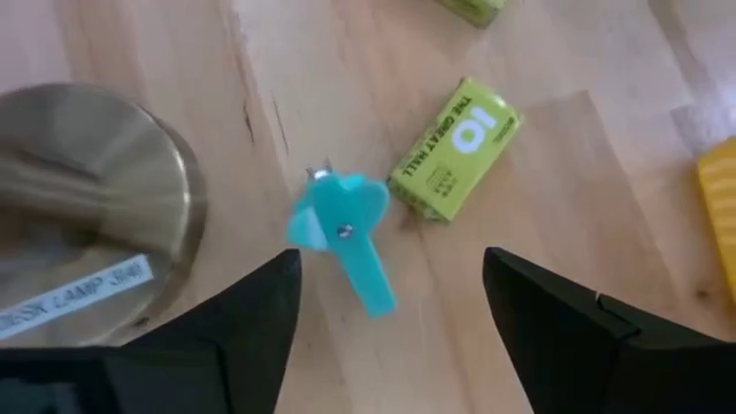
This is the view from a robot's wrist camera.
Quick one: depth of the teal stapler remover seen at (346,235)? Approximately 11.4 cm.
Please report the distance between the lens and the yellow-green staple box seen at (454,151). Approximately 13.8 cm.
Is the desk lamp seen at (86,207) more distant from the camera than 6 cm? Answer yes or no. Yes.
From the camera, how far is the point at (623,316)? Approximately 6.6 cm.
